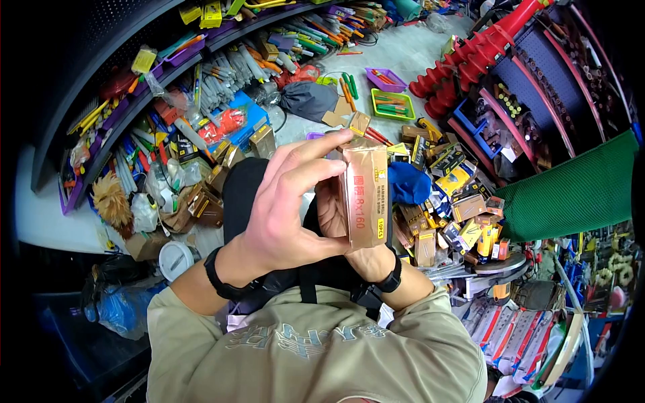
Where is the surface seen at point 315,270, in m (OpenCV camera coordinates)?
(-0.042, 0.164, 0.455)

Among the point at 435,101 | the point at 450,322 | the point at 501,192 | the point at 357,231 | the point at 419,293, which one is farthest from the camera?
the point at 435,101

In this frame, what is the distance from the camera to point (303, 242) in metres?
0.183

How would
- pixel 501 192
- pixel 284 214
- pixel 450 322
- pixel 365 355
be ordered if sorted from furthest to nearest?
pixel 501 192, pixel 450 322, pixel 365 355, pixel 284 214

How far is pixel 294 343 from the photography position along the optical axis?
24.6 cm

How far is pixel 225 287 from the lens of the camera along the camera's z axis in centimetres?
21.9

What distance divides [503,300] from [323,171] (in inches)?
53.70

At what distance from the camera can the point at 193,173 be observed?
672 mm

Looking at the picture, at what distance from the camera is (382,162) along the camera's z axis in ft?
0.509

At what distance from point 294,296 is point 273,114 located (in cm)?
97.0

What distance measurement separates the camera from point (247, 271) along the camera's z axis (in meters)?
0.210

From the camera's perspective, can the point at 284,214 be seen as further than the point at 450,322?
No

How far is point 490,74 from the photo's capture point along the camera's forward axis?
0.902 meters

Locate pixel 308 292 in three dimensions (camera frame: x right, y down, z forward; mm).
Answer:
(-53, 201, 411)

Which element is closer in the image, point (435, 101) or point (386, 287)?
point (386, 287)

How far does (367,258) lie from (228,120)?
2.781 ft

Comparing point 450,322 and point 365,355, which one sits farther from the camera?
point 450,322

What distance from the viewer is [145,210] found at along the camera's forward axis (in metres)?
0.561

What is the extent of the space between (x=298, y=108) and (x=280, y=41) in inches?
16.27

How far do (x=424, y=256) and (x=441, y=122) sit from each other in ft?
3.011

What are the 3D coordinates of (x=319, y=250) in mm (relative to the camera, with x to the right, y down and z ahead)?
(-14, 49, 193)

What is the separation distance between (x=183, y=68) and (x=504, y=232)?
1.789m

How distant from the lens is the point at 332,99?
1.095m
